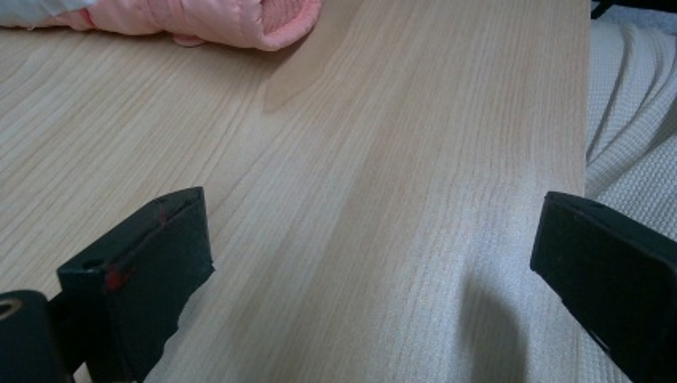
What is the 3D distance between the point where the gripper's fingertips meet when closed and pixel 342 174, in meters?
0.02

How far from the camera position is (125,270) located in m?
0.06

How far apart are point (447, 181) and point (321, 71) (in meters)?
0.08

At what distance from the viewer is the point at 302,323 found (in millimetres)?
103

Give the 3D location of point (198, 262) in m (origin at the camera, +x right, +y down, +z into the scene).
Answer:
(-0.034, 0.017, 0.085)

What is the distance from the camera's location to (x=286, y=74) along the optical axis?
162mm

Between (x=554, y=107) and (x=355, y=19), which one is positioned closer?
(x=554, y=107)

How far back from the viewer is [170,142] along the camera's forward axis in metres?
0.14

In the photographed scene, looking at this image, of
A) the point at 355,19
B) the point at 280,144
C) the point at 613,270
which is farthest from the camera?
the point at 355,19

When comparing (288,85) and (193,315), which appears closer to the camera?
(193,315)

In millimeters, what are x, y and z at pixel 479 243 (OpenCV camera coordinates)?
(47, 17, 115)

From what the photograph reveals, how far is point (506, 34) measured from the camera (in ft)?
0.57

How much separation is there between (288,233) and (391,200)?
0.127 feet

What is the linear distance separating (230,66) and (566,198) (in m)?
0.15

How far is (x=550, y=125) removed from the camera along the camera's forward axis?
0.467 feet

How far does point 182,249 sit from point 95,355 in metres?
0.03

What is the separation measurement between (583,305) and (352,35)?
0.15m

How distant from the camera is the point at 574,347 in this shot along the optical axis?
0.323 feet

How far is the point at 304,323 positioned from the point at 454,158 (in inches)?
3.22

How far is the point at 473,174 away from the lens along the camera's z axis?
0.13m

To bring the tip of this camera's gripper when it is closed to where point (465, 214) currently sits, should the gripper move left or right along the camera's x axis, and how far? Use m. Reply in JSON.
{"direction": "right", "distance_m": 0.035}

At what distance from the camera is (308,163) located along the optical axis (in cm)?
13.4

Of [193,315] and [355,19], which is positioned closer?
[193,315]

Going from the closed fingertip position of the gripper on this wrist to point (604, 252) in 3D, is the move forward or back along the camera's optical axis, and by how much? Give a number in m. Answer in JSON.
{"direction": "back", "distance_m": 0.045}

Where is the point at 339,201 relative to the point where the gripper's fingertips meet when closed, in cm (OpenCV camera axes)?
(-0.9, -0.4, 1.1)

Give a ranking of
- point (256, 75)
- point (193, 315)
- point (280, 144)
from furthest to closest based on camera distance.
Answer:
point (256, 75) > point (280, 144) > point (193, 315)

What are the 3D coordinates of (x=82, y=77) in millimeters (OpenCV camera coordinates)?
(-122, -55, 164)
